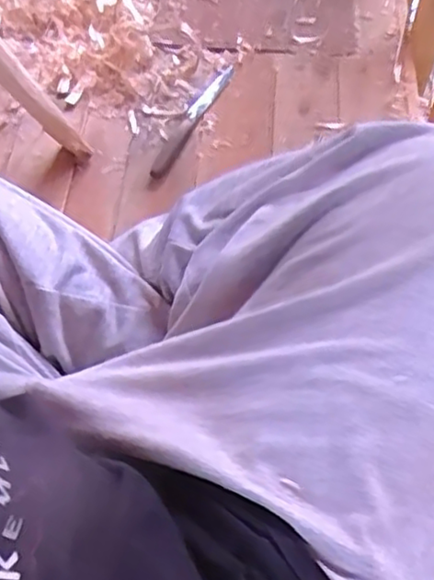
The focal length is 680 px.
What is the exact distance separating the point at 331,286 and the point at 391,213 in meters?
0.069

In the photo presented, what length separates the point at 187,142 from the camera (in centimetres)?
84.7

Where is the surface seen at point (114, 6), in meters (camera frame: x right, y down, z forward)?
(-0.139, -0.383, 0.923)

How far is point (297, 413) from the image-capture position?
42.5cm

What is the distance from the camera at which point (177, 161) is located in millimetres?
832

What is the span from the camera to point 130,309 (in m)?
0.571

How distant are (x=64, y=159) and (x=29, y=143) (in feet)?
0.210

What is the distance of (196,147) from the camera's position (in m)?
0.841

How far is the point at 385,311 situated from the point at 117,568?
23.7cm

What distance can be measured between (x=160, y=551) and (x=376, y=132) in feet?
1.158

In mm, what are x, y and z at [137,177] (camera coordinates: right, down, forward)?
(-97, -136, 823)

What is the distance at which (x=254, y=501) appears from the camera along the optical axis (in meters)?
0.389

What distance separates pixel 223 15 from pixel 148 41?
12.7 centimetres

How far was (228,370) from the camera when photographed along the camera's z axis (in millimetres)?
463

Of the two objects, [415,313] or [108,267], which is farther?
[108,267]

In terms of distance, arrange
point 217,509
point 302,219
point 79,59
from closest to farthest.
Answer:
1. point 217,509
2. point 302,219
3. point 79,59

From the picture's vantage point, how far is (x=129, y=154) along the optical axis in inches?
32.81

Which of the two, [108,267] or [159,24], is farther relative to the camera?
[159,24]

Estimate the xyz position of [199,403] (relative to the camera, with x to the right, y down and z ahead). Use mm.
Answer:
(-12, 76, 454)

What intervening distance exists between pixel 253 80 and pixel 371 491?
0.646 metres

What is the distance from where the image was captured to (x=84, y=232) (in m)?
0.588

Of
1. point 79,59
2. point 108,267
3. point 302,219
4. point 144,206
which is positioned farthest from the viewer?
point 79,59
